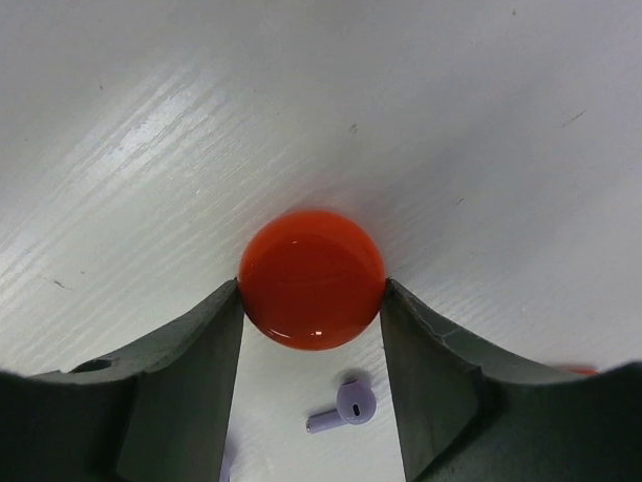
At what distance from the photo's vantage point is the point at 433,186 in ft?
0.453

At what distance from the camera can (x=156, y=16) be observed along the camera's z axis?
12.0 cm

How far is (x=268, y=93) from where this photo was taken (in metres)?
0.128

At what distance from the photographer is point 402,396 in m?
0.115

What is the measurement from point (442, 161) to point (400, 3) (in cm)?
4.9

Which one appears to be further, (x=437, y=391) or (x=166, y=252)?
(x=166, y=252)

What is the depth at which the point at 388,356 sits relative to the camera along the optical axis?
0.439ft

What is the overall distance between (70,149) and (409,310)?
11.9 centimetres

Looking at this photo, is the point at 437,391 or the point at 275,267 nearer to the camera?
the point at 437,391

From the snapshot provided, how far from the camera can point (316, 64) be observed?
0.125 m

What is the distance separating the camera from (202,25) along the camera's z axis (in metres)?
0.121

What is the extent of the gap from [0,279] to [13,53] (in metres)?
0.080

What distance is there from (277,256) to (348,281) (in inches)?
0.93

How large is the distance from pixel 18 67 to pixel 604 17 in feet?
0.586

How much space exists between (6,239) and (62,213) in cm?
2.4

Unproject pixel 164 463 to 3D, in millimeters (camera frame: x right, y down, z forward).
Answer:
(-28, 39, 72)

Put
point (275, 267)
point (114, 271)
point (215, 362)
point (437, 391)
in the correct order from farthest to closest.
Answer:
point (114, 271) > point (275, 267) > point (215, 362) > point (437, 391)

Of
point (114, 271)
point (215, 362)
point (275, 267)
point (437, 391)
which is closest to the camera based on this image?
point (437, 391)

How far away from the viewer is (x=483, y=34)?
123 mm

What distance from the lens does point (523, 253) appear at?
14.6 centimetres

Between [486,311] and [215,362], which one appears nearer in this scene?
[215,362]

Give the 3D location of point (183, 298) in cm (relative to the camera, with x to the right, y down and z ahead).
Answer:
(-5.1, 2.1, 15.1)

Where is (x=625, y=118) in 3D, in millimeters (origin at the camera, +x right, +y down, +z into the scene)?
(98, -39, 131)
